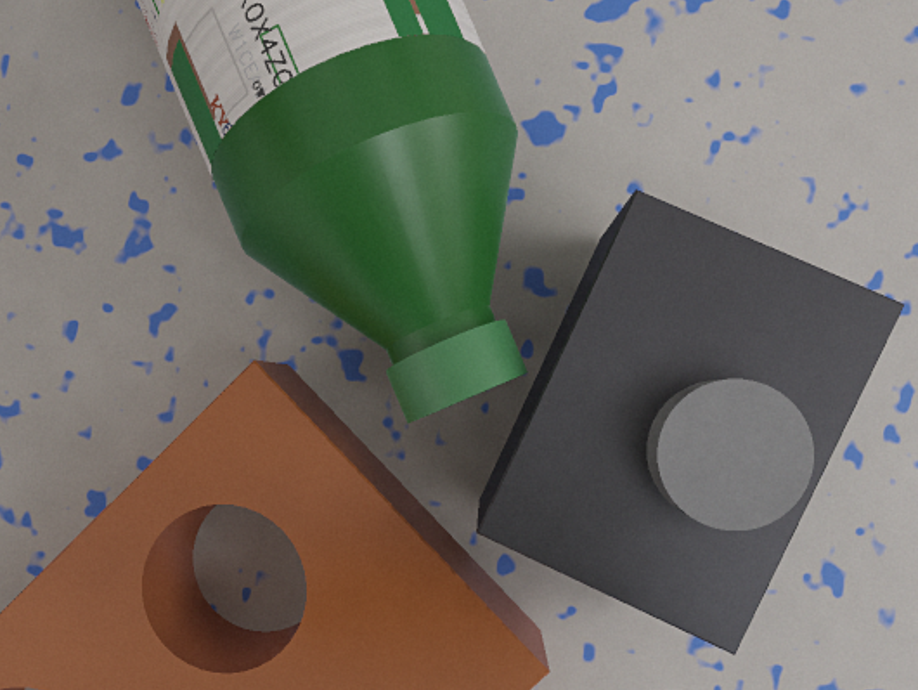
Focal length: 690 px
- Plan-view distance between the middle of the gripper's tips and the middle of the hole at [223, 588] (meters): 0.059 m
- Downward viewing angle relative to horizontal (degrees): 85°
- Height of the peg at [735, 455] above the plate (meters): 0.009 m
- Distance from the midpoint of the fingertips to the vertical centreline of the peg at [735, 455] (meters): 0.078 m
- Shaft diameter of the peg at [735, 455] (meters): 0.030 m
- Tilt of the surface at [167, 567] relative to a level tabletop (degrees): 90°
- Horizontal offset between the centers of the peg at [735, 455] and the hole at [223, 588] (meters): 0.118 m
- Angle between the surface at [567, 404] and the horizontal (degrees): 0°
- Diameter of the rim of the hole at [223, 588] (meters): 0.042 m
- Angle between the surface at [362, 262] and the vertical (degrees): 52°
